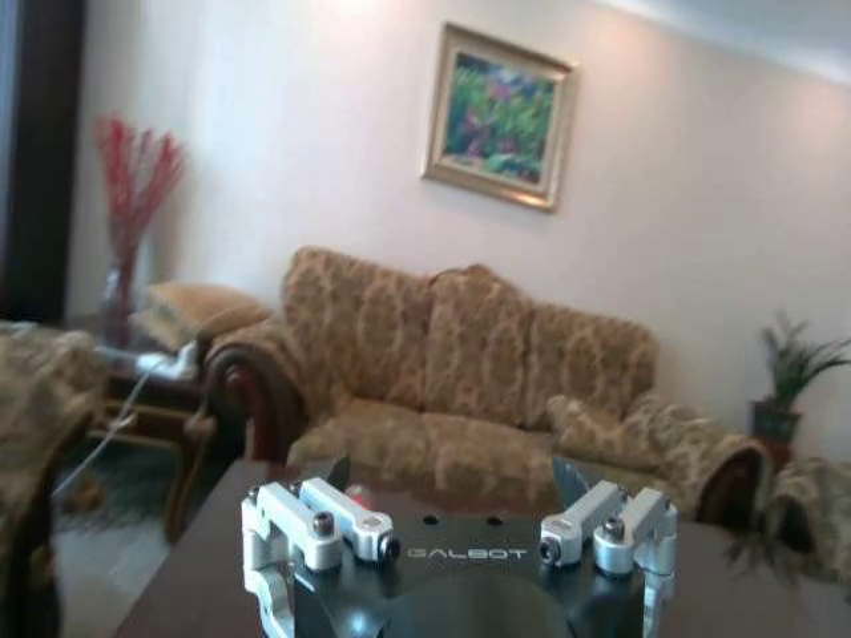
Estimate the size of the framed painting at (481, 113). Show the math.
Physical size ~ 79.2 cm
Edges: (433, 105), (567, 128)
Size in the image = sqrt((567 - 433)**2 + (128 - 105)**2) = 136 px
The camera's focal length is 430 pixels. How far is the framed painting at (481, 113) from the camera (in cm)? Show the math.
Distance from the camera = focal length * physical size / size in the image = 430 * 79.2 / 136 = 250.4 cm
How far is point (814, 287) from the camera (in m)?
2.839
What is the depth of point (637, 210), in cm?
263.6
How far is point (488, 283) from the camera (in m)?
2.315
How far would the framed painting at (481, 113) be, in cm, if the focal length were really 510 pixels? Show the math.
Distance from the camera = focal length * physical size / size in the image = 510 * 79.2 / 136 = 297.0 cm
